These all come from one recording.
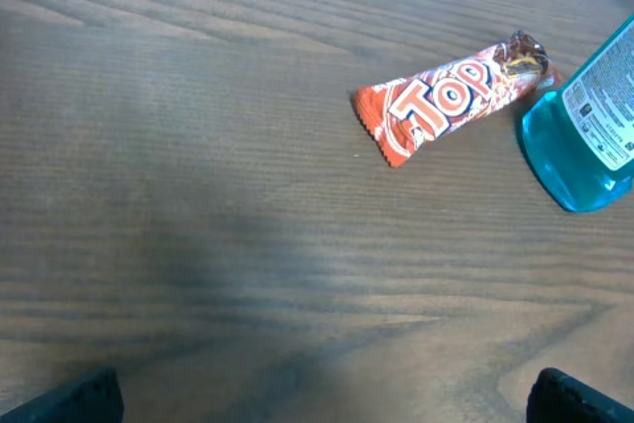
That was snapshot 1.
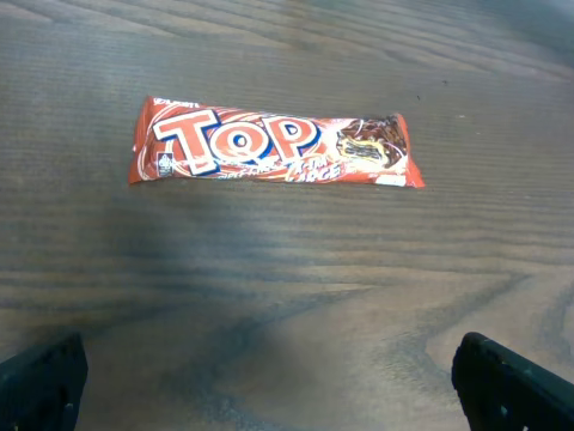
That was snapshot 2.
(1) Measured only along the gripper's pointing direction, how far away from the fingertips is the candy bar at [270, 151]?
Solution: 141 mm
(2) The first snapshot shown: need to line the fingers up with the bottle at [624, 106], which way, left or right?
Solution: right
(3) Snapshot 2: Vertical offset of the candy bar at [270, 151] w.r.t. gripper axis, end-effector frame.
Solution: up: 9 mm
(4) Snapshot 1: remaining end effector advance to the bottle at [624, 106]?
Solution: 159 mm
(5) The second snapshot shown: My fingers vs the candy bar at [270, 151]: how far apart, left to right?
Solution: right: 3 mm
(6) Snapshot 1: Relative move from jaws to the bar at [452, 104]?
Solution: right: 80 mm, up: 31 mm and forward: 201 mm
